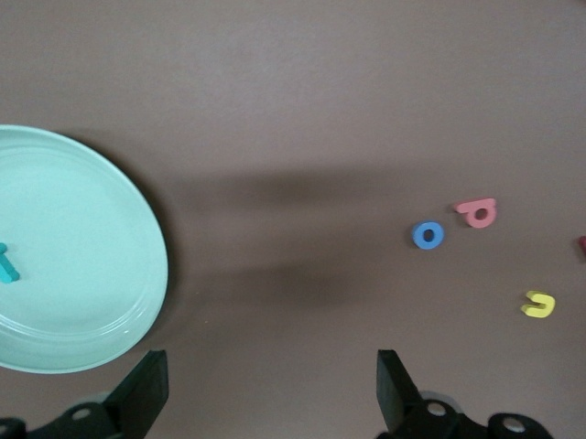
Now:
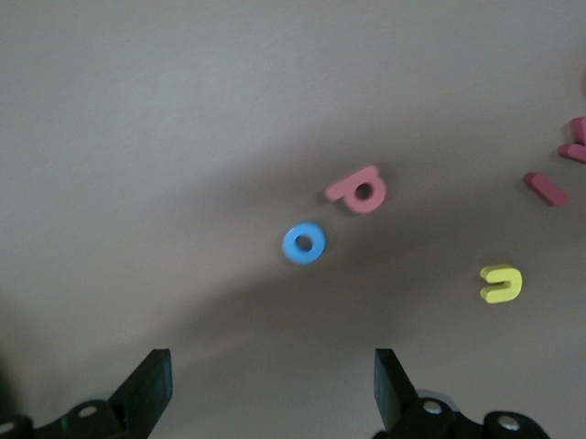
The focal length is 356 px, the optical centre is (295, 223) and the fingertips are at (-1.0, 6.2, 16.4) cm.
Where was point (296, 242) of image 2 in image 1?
[424, 233]
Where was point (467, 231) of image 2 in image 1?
[530, 263]
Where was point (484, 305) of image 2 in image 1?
[522, 316]
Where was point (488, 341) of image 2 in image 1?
[514, 342]
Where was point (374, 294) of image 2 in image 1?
[457, 286]
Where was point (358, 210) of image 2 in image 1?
[472, 225]
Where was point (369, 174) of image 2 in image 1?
[489, 203]
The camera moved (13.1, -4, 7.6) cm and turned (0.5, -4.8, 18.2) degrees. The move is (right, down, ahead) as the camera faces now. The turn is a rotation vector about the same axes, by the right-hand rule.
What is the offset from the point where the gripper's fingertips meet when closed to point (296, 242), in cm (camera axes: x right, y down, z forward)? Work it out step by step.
In image 1: (424, 233)
Lens distortion: small
Without the rotation = (424, 233) rotated by (-0.5, 4.8, -18.2) degrees = (455, 189)
Disparity in x = 455 − 296 = 159 px
Pixels from centre = 455 − 295 = 160 px
Depth = (focal length × move right − pixels from centre × move ahead) / disparity = (356 × 13.1 − 160 × 7.6) / 159 = (4663.6 − 1216) / 159 = 3447.6 / 159 = 21.7 cm
Right of the camera = (x − centre x) × depth / focal length = (296 − 295) × 21.7 / 356 = 0.1 cm
Down from the camera = (y − centre y) × depth / focal length = (242 − 223) × 21.7 / 356 = 1.2 cm
Offset = (right, down, depth) − fingertips = (0.1, 1.2, 21.7) − (-1.0, 6.2, 16.4) = (1.1, -5.0, 5.3) cm
Between the fingers? no
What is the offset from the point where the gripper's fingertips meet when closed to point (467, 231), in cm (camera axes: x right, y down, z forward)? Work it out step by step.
In image 1: (530, 263)
Lens distortion: small
Without the rotation = (530, 263) rotated by (-0.5, 4.8, -18.2) degrees = (576, 184)
Disparity in x = 576 − 467 = 109 px
Pixels from centre = 576 − 295 = 281 px
Depth = (focal length × move right − pixels from centre × move ahead) / disparity = (356 × 13.1 − 281 × 7.6) / 109 = (4663.6 − 2135.6) / 109 = 2528 / 109 = 23.2 cm
Right of the camera = (x − centre x) × depth / focal length = (467 − 295) × 23.2 / 356 = 11.2 cm
Down from the camera = (y − centre y) × depth / focal length = (231 − 223) × 23.2 / 356 = 0.5 cm
Offset = (right, down, depth) − fingertips = (11.2, 0.5, 23.2) − (-1.0, 6.2, 16.4) = (12.2, -5.7, 6.8) cm
Between the fingers? no
